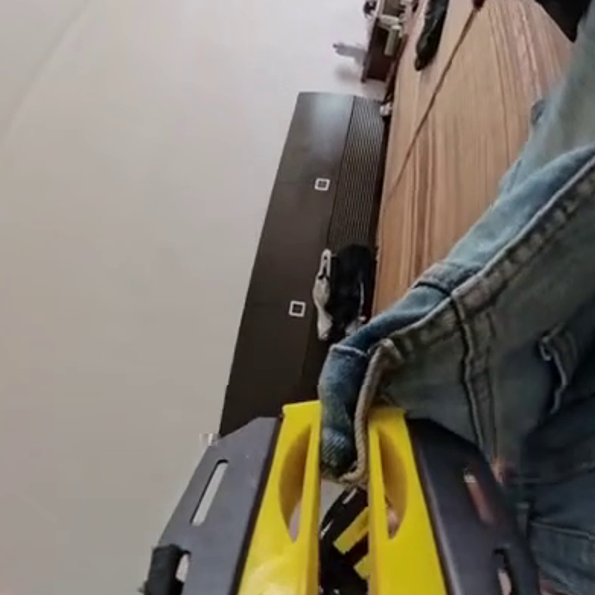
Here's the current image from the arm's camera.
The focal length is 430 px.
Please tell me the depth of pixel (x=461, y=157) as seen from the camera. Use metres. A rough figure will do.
Roughly 1.1 metres
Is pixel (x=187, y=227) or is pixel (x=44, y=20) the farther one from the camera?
Pixel (x=44, y=20)
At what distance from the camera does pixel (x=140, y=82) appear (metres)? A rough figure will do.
Roughly 3.3 metres
